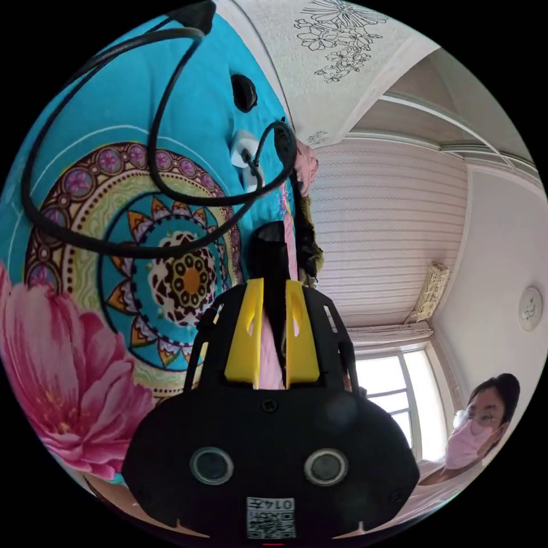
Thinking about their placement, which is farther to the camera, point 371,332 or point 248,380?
point 371,332

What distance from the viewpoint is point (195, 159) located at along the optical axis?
0.119 metres

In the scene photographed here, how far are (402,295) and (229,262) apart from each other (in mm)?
3157

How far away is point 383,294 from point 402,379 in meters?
1.623

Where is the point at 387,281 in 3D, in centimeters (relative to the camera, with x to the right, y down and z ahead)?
(182.3, 2.7, 230.6)

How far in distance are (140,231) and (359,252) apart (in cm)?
250.8

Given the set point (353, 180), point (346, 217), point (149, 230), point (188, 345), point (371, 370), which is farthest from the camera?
point (371, 370)

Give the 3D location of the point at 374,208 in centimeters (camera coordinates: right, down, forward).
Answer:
(129.3, -94.4, 178.4)

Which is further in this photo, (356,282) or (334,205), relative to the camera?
(356,282)

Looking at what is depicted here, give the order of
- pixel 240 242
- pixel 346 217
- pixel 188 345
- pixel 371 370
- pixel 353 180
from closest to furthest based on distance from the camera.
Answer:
pixel 188 345 → pixel 240 242 → pixel 353 180 → pixel 346 217 → pixel 371 370

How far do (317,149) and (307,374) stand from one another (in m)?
2.252

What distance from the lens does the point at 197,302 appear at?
125mm

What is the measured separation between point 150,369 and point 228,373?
6.1cm

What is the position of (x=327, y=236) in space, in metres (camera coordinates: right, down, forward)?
(0.714, -0.617, 2.181)

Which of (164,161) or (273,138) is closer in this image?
(164,161)

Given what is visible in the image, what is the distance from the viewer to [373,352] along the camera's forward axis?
262.1 cm

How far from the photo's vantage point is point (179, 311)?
4.13 inches

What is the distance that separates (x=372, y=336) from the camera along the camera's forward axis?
2.615 meters

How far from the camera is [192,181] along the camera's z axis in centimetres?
11.7

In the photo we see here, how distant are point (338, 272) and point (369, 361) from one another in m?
1.848

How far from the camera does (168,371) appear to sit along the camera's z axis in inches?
3.37

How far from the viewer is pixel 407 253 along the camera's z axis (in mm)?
1961

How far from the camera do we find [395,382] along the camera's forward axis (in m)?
2.030
